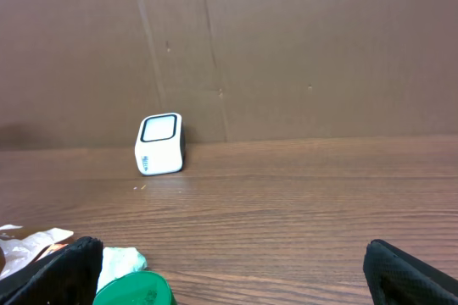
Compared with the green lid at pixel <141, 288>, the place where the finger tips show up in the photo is higher.
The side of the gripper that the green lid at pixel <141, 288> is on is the left.
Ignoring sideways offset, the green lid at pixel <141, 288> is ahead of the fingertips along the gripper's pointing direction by 7.4 centimetres.
